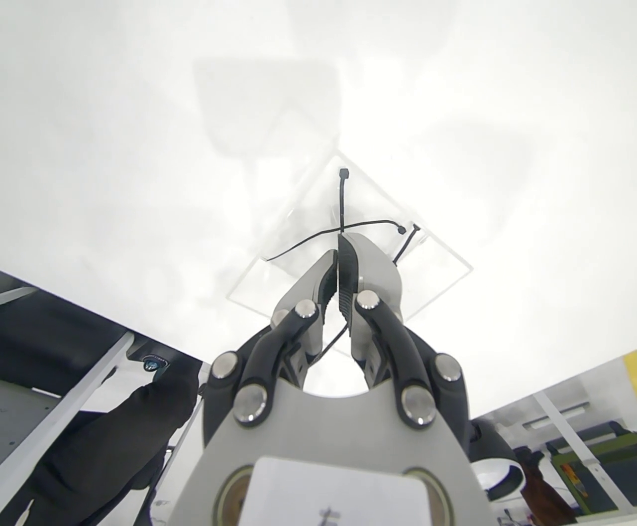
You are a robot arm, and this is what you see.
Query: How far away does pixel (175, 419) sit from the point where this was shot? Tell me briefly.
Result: The depth of pixel (175, 419) is 664 millimeters.
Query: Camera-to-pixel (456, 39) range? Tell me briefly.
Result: The distance between the lens and pixel (456, 39) is 102 millimeters.
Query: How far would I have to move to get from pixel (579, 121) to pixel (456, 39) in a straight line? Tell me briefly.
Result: Going straight from pixel (579, 121) to pixel (456, 39) covers 84 millimeters.
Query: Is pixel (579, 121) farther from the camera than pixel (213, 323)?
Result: No.
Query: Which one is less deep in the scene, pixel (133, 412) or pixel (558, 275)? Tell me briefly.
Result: Weighing pixel (133, 412) against pixel (558, 275) for camera distance, the nearer is pixel (558, 275).
